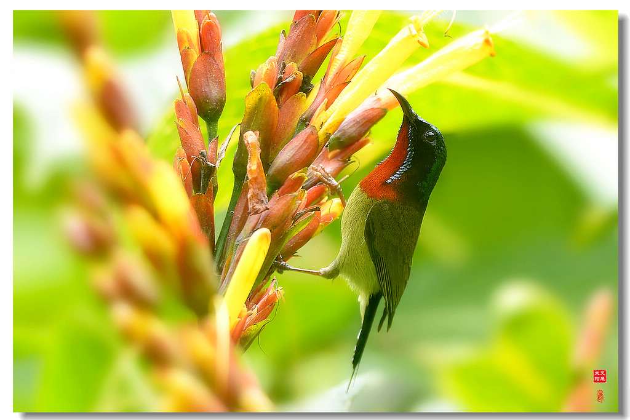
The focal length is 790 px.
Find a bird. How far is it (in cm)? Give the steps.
Pixel: (387, 222)
Opposite edges: (349, 386), (422, 119)
Size in the image = sqrt((422 - 349)^2 + (386 - 119)^2) = 277 px
Physical size ≈ 9.0 cm
Depth = focal length * physical size / size in the image = 790 * 9.0 / 277 = 25.7 cm
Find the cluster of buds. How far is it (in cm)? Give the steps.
Pixel: (154, 268)
Opposite edges: (66, 16), (217, 410)
Size in the image = sqrt((217 - 66)^2 + (410 - 16)^2) = 422 px
Physical size ≈ 10.1 cm
Depth = focal length * physical size / size in the image = 790 * 10.1 / 422 = 18.9 cm
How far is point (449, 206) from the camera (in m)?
0.267
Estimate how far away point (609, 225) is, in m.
0.267
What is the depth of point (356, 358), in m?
0.258
